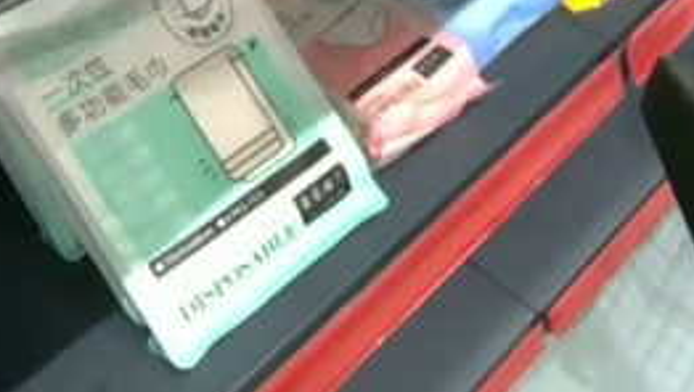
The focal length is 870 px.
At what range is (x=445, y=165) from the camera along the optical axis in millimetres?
624

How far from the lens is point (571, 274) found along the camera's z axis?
1.039 meters

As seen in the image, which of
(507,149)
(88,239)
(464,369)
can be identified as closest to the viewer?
(88,239)

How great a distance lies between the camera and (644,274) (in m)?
1.163

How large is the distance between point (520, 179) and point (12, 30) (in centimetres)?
37.3

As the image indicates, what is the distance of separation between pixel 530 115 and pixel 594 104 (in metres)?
0.075

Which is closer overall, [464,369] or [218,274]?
[218,274]

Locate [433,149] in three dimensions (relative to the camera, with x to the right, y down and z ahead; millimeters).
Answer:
(59, -33, 626)

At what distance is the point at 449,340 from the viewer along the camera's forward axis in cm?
98.2

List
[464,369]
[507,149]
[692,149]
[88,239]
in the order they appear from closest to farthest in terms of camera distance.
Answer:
[692,149] → [88,239] → [507,149] → [464,369]

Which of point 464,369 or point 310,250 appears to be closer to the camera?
point 310,250

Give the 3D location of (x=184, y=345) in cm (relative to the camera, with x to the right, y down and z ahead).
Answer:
(-9.5, 8.6, 50.4)

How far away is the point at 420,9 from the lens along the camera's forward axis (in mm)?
655

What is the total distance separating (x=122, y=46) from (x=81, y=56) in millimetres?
26

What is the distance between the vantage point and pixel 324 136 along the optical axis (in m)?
0.562

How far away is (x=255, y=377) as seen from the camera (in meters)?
0.527

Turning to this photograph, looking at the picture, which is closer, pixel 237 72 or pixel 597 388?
pixel 237 72

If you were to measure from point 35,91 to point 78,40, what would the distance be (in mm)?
41

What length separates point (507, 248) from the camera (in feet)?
3.430

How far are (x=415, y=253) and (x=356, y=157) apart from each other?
0.252ft

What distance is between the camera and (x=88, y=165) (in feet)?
1.611

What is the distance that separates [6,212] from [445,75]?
12.64 inches

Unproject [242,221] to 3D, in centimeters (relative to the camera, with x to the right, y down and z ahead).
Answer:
(-6.5, 1.5, 52.7)
